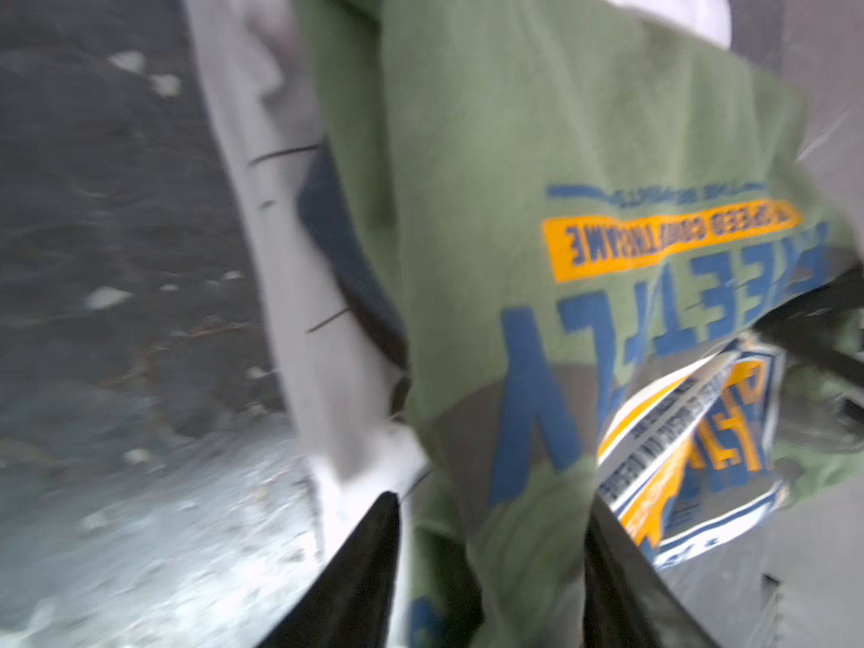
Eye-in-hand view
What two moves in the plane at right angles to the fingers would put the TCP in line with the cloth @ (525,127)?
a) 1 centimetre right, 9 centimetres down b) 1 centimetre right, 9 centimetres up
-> b) 1 centimetre right, 9 centimetres up
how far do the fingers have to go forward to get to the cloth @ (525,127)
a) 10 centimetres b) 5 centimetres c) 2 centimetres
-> c) 2 centimetres
